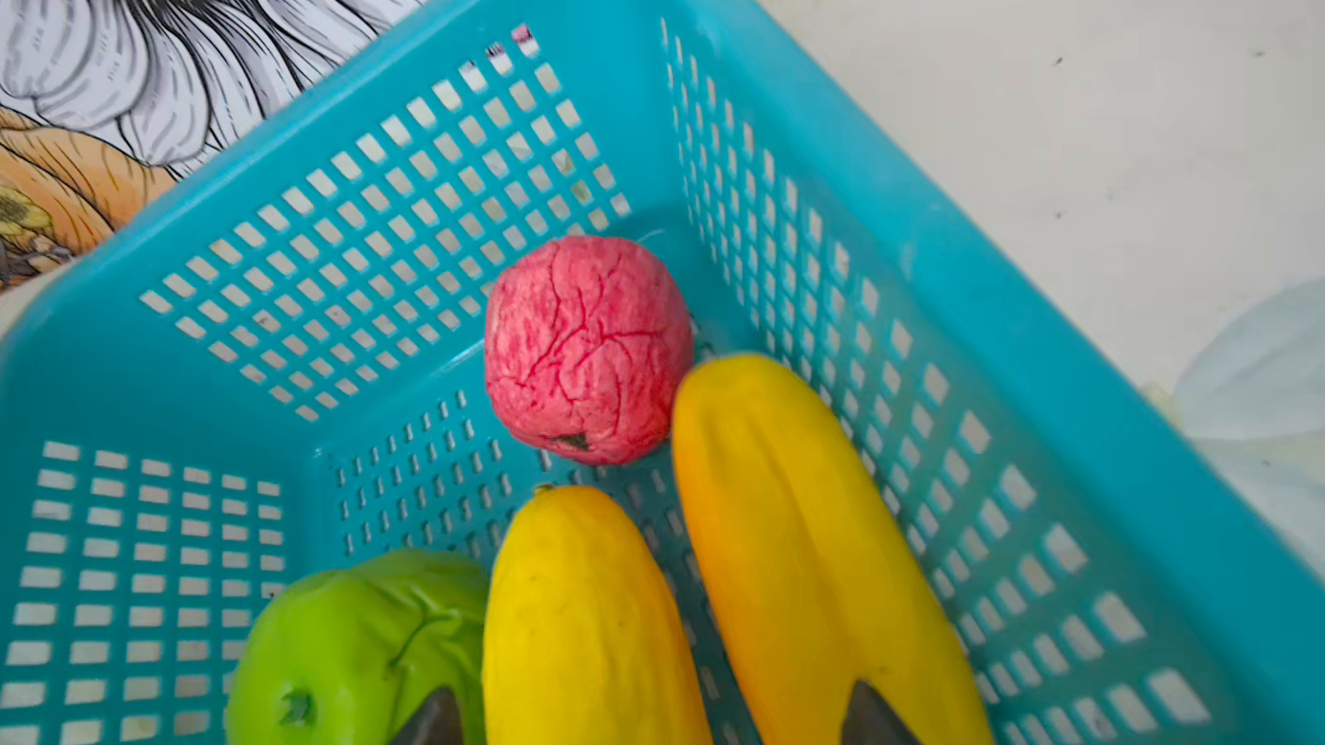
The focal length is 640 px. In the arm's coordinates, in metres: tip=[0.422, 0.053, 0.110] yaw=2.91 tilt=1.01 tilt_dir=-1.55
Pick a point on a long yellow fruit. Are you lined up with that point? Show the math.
Long yellow fruit: pixel (829, 615)
Spot straight below the gripper: (748, 717)
Error right in the picture ~ 0.021 m
Error up in the picture ~ 0.019 m
Picture right, in the arm's axes = (cos(yaw), sin(yaw)) = (cos(2.91), sin(2.91)) = (-0.973, 0.230)
Picture up, in the arm's axes = (-sin(yaw), cos(yaw)) = (-0.230, -0.973)
Move = error right * picture right + error up * picture up = 0.021 * (-0.973, 0.230) + 0.019 * (-0.230, -0.973) = (-0.025, -0.014) m
Goal = tip + move = (0.422, 0.053) + (-0.025, -0.014) = (0.397, 0.039) m
Length of the move = sqrt((-0.025)**2 + (-0.014)**2) = 0.029 m
Lined up (within 0.02 m)? 0.029 >= 0.02, so no
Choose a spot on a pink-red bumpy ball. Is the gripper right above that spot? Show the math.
Pink-red bumpy ball: pixel (588, 327)
Spot straight below the gripper: (748, 717)
Error right in the picture ~ -0.038 m
Error up in the picture ~ 0.094 m
Picture right, in the arm's axes = (cos(yaw), sin(yaw)) = (cos(2.91), sin(2.91)) = (-0.973, 0.230)
Picture up, in the arm's axes = (-sin(yaw), cos(yaw)) = (-0.230, -0.973)
Move = error right * picture right + error up * picture up = -0.038 * (-0.973, 0.230) + 0.094 * (-0.230, -0.973) = (0.015, -0.100) m
Goal = tip + move = (0.422, 0.053) + (0.015, -0.100) = (0.437, -0.047) m
Length of the move = sqrt(0.015**2 + (-0.100)**2) = 0.101 m
Lined up (within 0.02 m)? 0.101 >= 0.02, so no
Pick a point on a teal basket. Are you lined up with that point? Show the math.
Teal basket: pixel (234, 426)
Spot straight below the gripper: (748, 717)
Error right in the picture ~ -0.211 m
Error up in the picture ~ 0.098 m
Picture right, in the arm's axes = (cos(yaw), sin(yaw)) = (cos(2.91), sin(2.91)) = (-0.973, 0.230)
Picture up, in the arm's axes = (-sin(yaw), cos(yaw)) = (-0.230, -0.973)
Move = error right * picture right + error up * picture up = -0.211 * (-0.973, 0.230) + 0.098 * (-0.230, -0.973) = (0.183, -0.144) m
Goal = tip + move = (0.422, 0.053) + (0.183, -0.144) = (0.605, -0.091) m
Length of the move = sqrt(0.183**2 + (-0.144)**2) = 0.233 m
Lined up (within 0.02 m)? 0.233 >= 0.02, so no
